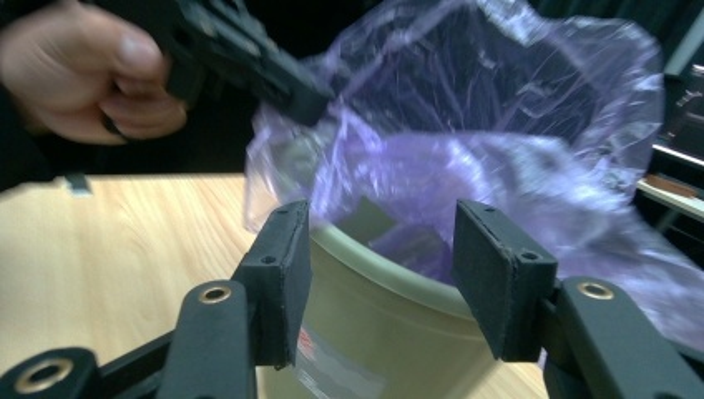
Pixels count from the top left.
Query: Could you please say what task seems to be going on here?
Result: It looks like a purple plastic bag is being fitted into or removed from a bin.
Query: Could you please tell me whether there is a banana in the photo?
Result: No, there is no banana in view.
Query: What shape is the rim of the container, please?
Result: Round and curved.
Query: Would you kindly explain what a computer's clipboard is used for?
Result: It temporarily holds copied or cut content so that it can be pasted elsewhere.
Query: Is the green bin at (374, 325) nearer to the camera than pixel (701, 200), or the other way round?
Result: the green bin at (374, 325)
